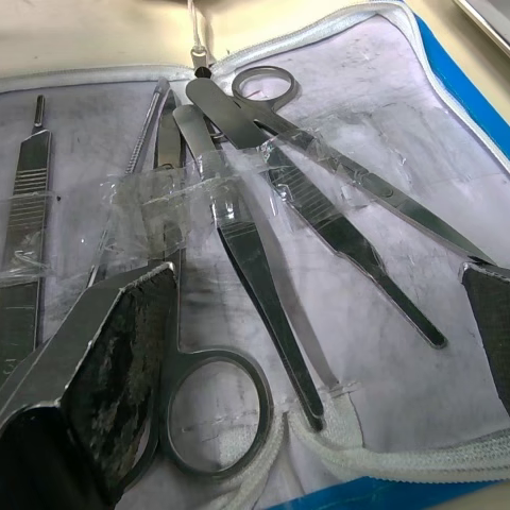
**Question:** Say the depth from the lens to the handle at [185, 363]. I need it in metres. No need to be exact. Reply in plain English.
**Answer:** From the lens, the handle at [185, 363] is about 0.09 metres away.

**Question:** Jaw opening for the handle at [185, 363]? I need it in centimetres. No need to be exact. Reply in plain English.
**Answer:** To grasp the handle at [185, 363], the gripper must open about 2 centimetres.

